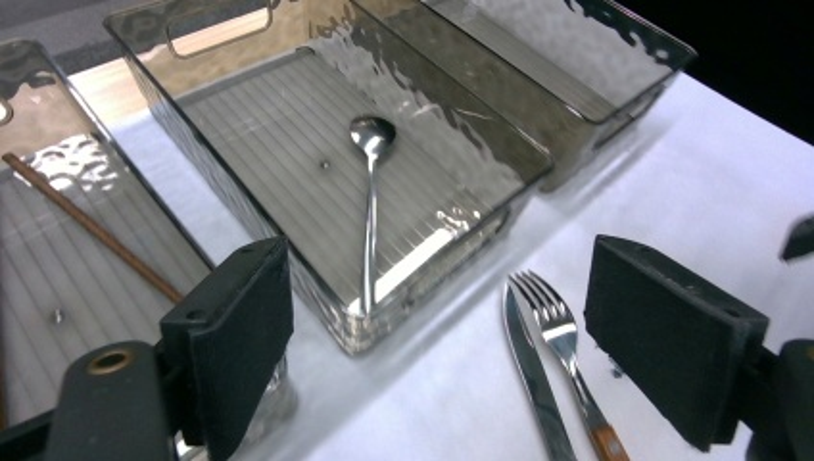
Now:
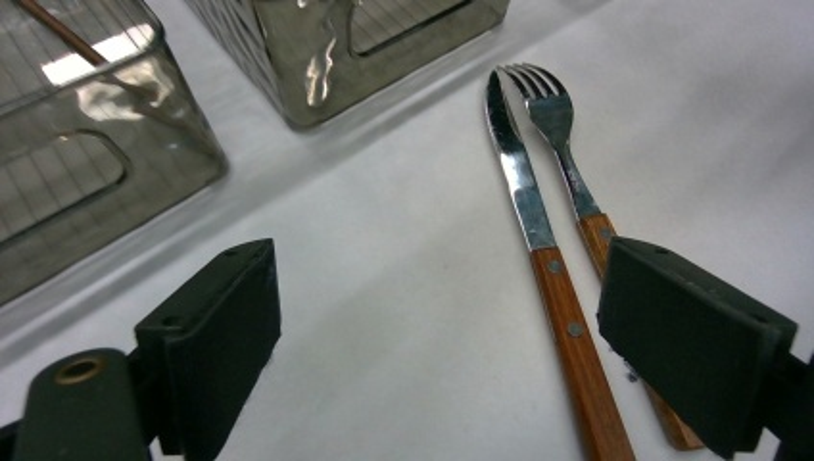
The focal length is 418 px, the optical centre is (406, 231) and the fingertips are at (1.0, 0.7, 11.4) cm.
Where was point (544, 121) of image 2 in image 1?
[554, 340]
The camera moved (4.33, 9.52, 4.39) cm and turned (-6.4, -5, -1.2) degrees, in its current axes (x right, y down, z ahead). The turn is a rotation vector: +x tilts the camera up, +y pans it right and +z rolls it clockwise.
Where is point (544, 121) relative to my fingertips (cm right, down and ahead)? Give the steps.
Match in image 1: (554, 340)
Lens distortion: small
Corrected for the turn = (554, 340) rotated by (6.4, 5, 1.2) degrees = (591, 298)
Parallax in y = 298 − 121 = 177 px
Pixels from centre = 298 − 231 = 67 px
Depth = (focal length × move down − pixels from centre × move ahead) / parallax = (418 × 9.52 − 67 × 4.39) / 177 = (3979.36 − 294.13) / 177 = 3685.23 / 177 = 20.8 cm
Right of the camera = (x − centre x) × depth / focal length = (544 − 406) × 20.8 / 418 = 6.9 cm
Down from the camera = (y − centre y) × depth / focal length = (121 − 231) × 20.8 / 418 = -5.5 cm
From the fingertips = (right, down, depth) − fingertips = (6.9, -5.5, 20.8) − (1.0, 0.7, 11.4) = (5.9, -6.2, 9.4) cm
Between the fingers? no
